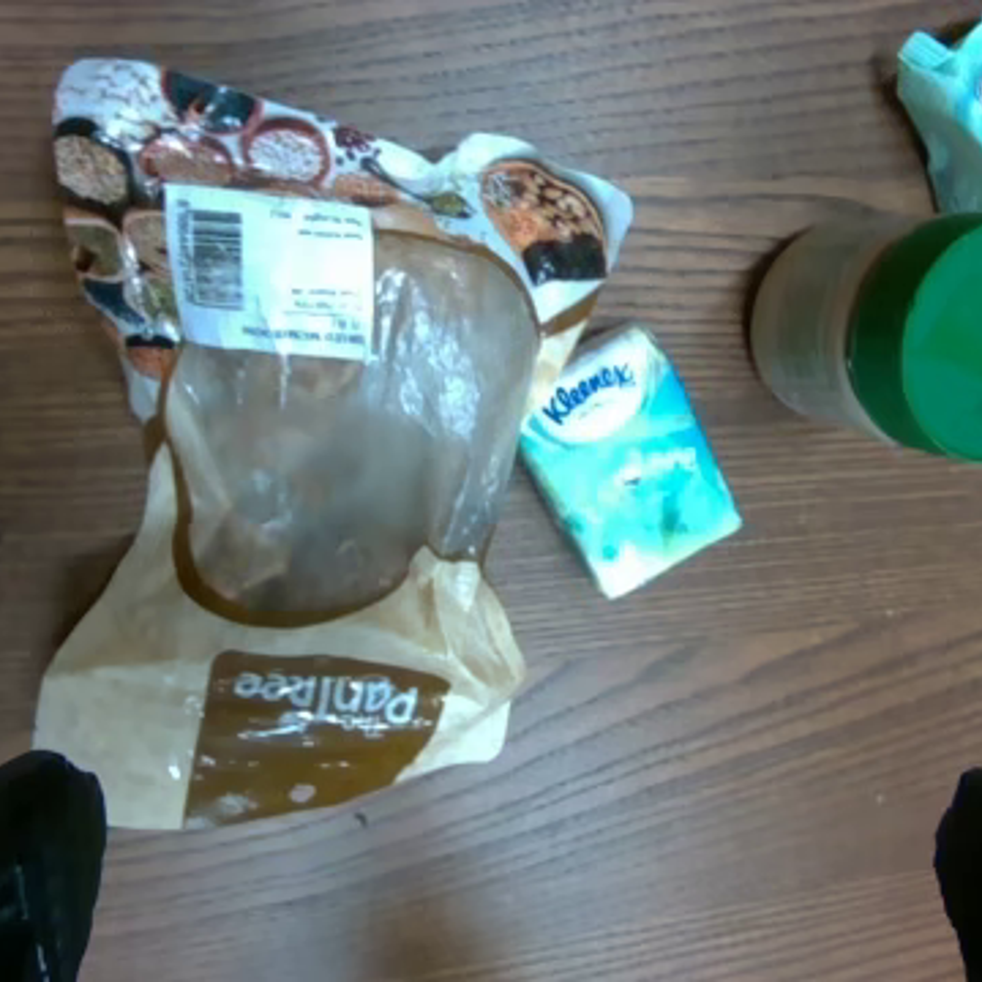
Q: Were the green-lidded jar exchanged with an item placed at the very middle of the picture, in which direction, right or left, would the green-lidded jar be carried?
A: Left
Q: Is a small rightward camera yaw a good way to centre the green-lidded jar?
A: Yes
